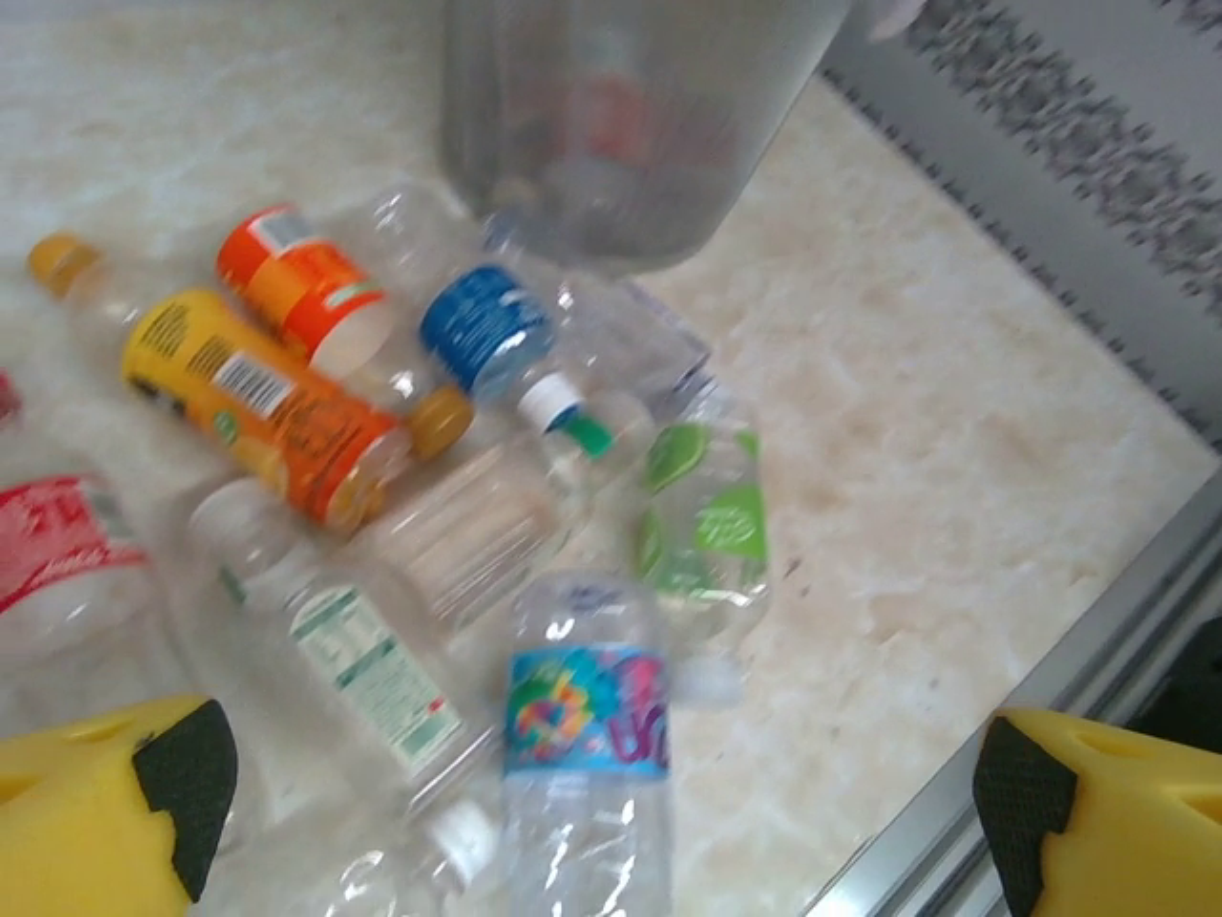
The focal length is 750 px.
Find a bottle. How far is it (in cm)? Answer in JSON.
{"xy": [587, 755], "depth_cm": 28.4}
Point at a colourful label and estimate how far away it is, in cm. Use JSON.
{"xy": [587, 705], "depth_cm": 29.1}
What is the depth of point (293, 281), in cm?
37.3
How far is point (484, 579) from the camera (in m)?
0.360
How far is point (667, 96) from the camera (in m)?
0.391
